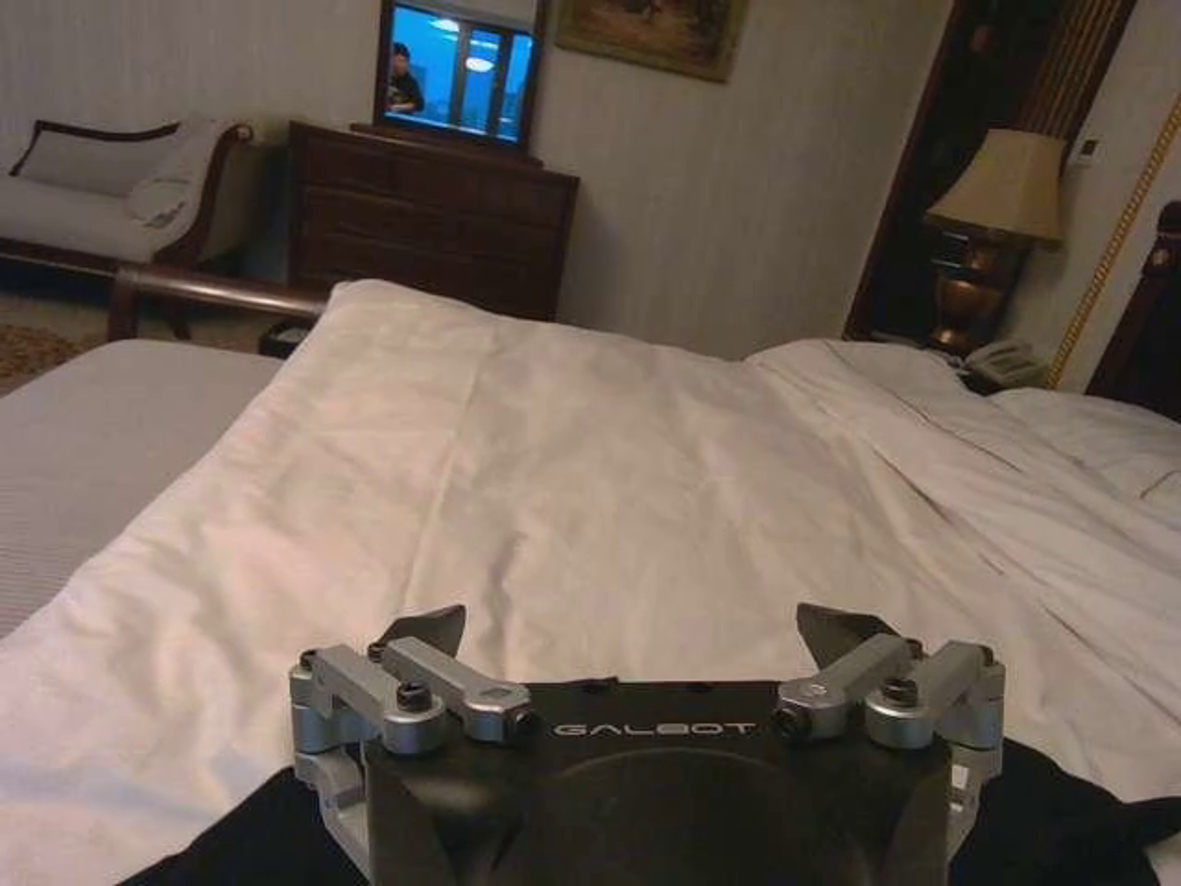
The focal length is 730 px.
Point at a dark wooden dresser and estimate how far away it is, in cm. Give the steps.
Pixel: (456, 222)
Edges: (291, 204), (565, 244)
Size in pixels = √((565 − 291)² + (244 − 204)²) = 277 px
Physical size ≈ 112.3 cm
Distance from the camera = focal length × physical size / size in pixels = 730 × 112.3 / 277 = 296.0 cm
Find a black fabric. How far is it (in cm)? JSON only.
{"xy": [1052, 829], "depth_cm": 55.6}
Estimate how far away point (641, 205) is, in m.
3.544
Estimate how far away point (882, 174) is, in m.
3.577
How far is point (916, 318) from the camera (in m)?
3.435
